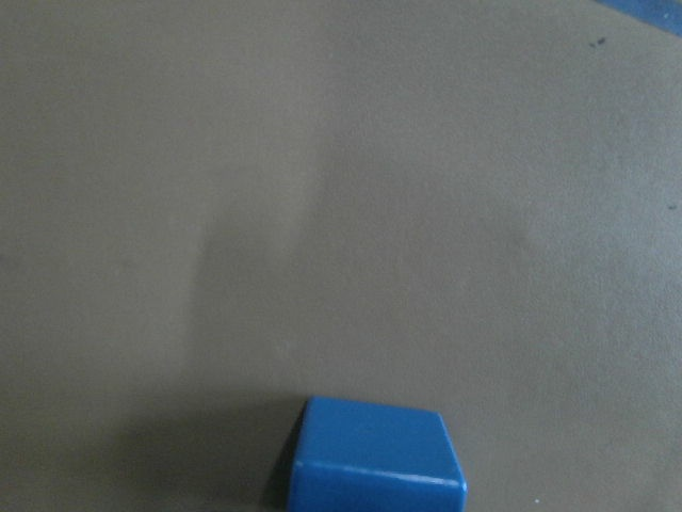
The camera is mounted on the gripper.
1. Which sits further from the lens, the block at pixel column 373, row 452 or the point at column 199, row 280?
The point at column 199, row 280.
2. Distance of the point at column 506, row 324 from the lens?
7.3 in.
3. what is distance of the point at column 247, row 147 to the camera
7.2 in.
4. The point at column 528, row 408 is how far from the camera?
7.5 in.
